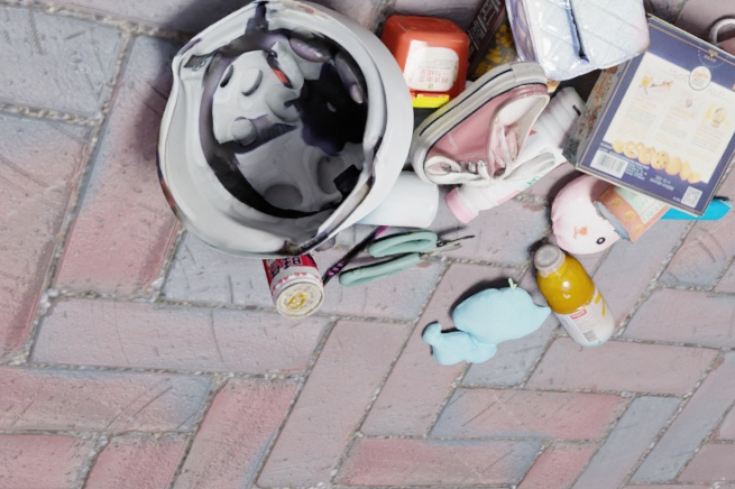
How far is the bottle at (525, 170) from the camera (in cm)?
117.8
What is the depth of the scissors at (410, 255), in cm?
121.8
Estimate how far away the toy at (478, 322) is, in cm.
134.6
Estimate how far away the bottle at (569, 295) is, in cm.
136.0
